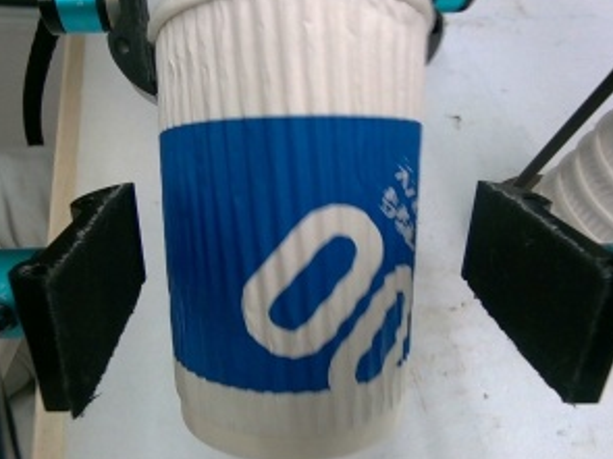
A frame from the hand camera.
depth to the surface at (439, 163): 12 in.
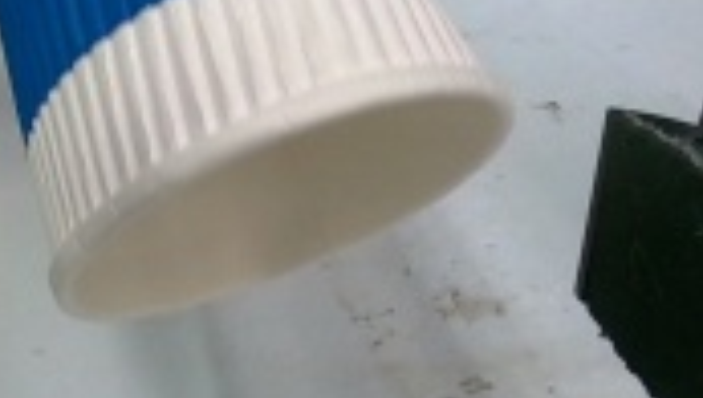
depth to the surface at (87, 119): 4 in.
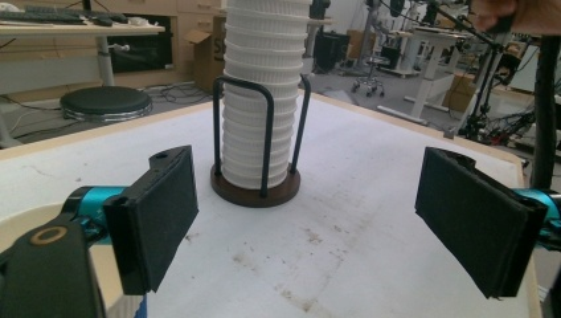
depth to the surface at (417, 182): 16 in.
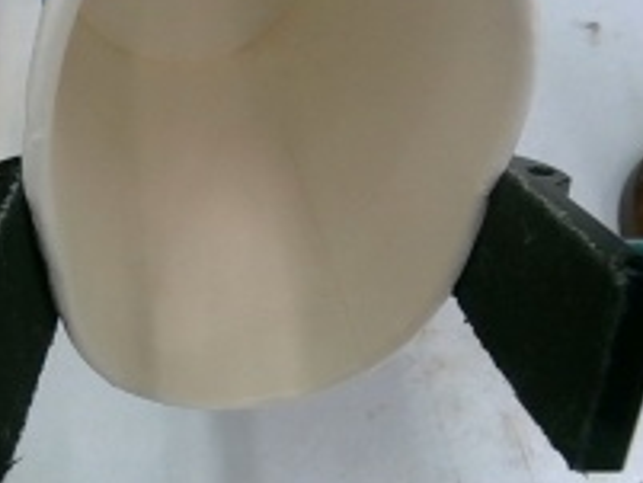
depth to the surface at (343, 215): 5 in.
